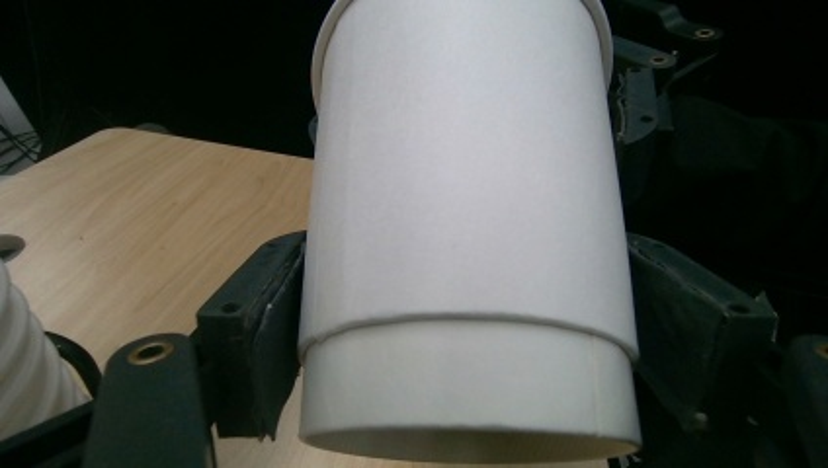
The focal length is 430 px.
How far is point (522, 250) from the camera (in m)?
0.061
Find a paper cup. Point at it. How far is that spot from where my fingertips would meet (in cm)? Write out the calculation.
Where the fingertips would meet: at (450, 262), depth ≈ 11.4 cm
Paper cup: at (467, 334), depth ≈ 5.8 cm
Ahead = object depth − fingertip depth = 5.8 − 11.4 = -5.6 cm
Right of the fingertips ≈ -0.2 cm
Down from the fingertips ≈ 0.6 cm
Straight-line distance = √(ahead² + right² + down²) = √((-5.6)² + (-0.2)² + 0.6²) = 5.6 cm
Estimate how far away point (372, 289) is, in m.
0.063
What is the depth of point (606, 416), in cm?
6.1
